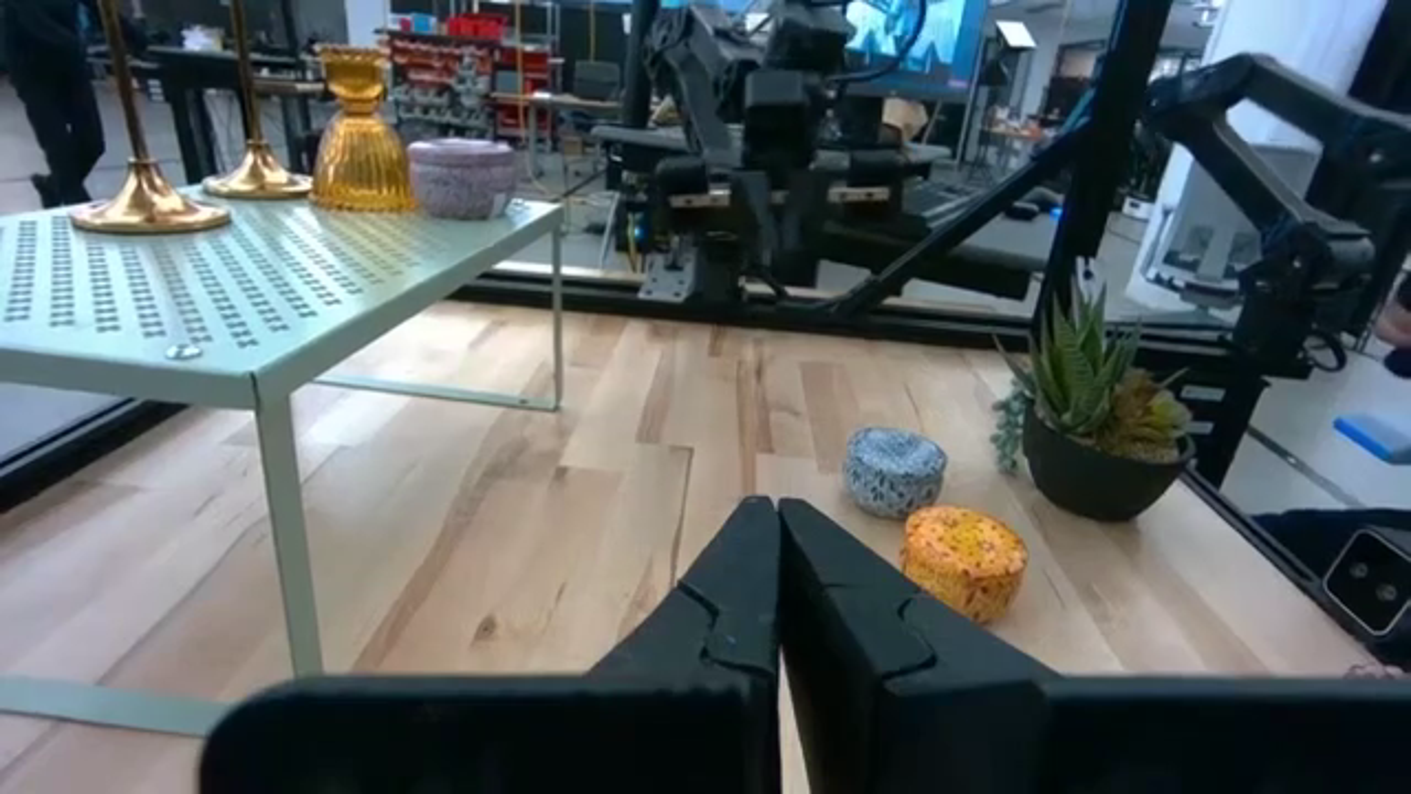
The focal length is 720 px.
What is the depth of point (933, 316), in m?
0.79
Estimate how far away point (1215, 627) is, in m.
0.38
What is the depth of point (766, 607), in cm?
7.0
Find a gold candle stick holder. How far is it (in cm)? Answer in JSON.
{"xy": [148, 210], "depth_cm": 37.3}
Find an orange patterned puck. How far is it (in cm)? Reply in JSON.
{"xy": [962, 552], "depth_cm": 36.1}
